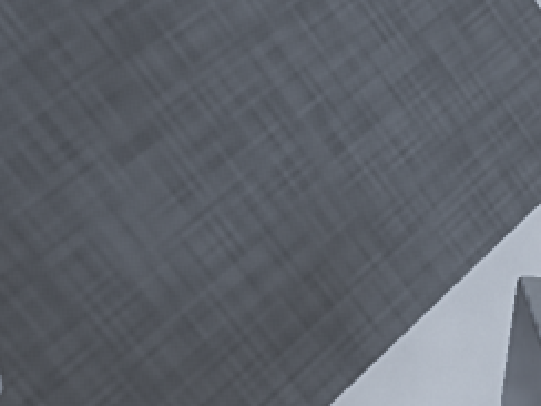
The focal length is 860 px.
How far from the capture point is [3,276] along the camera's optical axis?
22.4 cm

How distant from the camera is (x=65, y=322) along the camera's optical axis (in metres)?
0.228

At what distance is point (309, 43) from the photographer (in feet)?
0.822

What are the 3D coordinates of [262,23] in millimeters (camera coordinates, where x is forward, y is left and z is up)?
(247, 2, 52)

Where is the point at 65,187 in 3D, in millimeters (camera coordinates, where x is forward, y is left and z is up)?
(229, 53, 4)

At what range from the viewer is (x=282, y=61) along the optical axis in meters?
0.248

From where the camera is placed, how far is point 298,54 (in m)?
0.249

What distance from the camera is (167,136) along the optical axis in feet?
0.778

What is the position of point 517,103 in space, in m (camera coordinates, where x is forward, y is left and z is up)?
(0.271, -0.080, 0.032)

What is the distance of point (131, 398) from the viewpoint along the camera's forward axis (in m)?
0.232

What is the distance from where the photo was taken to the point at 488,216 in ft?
0.874

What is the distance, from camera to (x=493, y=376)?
0.265m
